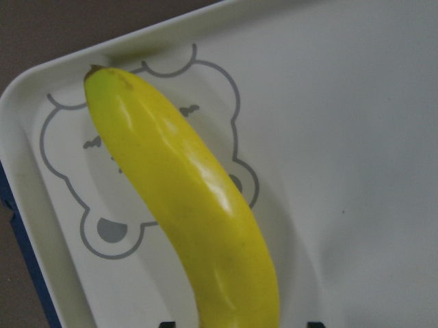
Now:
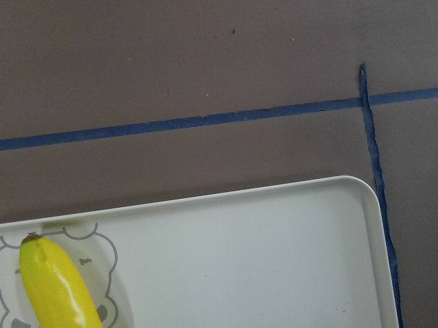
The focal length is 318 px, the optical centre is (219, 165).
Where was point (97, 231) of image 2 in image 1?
[198, 57]
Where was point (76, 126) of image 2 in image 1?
out of view
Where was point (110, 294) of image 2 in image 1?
[240, 156]
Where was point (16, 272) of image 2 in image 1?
[86, 147]
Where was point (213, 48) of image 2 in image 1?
out of view
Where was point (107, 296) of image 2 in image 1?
[236, 159]
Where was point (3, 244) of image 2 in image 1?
[55, 107]
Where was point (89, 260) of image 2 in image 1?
[196, 107]
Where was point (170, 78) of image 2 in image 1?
out of view
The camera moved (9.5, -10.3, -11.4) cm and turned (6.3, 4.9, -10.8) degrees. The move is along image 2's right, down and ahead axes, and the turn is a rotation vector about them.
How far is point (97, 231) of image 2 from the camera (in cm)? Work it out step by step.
Match in image 1: (198, 57)
Lens distortion: small
Corrected for the turn = (198, 57) rotated by (-6.3, -4.9, 10.8) degrees = (189, 90)
Shift in y = 90 - 231 = -141 px
Pixels from centre = 90 - 165 = -75 px
Depth = (focal length · move down - pixels from centre · move ahead) / shift = (318 · (-10.3) - (-75) · (-11.4)) / (-141) = (-3275.4 - 855) / (-141) = -4130.4 / (-141) = 29.3 cm
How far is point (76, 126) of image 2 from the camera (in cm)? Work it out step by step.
Match in image 1: out of view, so can't triangulate
Estimated depth ≈ 30.0 cm
